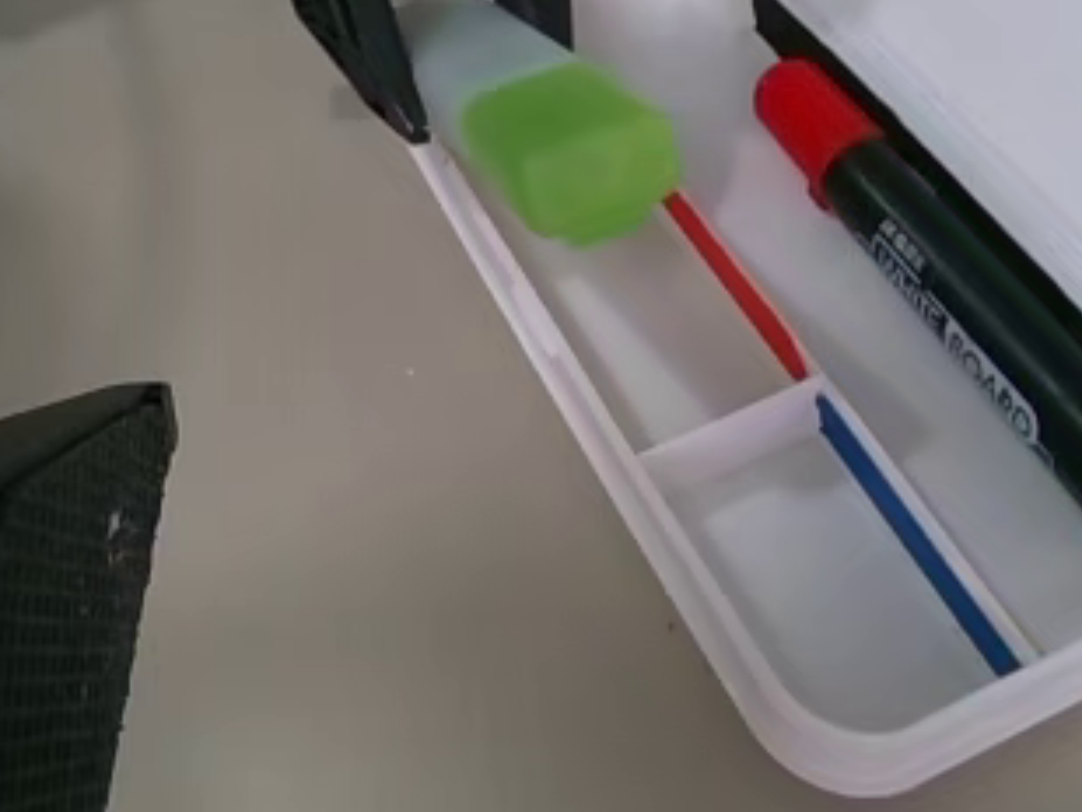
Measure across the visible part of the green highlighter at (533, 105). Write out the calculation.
Real size: about 2.9 cm
Edge pixels: (470, 169), (579, 60)
Apparent size = sqrt((579 - 470)^2 + (169 - 60)^2) = 154 px
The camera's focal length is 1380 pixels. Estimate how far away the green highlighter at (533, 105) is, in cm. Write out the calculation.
Depth = focal length * real size / apparent size = 1380 * 2.9 / 154 = 26.0 cm
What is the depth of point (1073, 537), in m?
0.229
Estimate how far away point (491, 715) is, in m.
0.232
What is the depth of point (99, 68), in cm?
32.9
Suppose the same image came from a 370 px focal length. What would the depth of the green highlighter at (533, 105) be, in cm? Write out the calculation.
Depth = focal length * real size / apparent size = 370 * 2.9 / 154 = 7.0 cm
